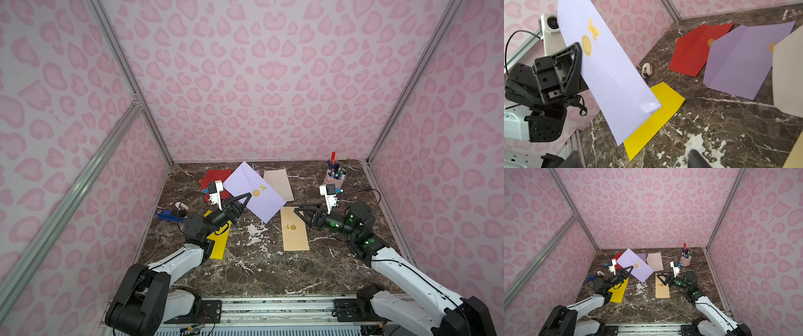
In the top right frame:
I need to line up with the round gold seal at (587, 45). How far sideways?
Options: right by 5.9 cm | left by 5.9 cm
left by 5.9 cm
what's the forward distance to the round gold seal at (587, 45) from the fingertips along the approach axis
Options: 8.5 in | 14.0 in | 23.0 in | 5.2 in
5.2 in
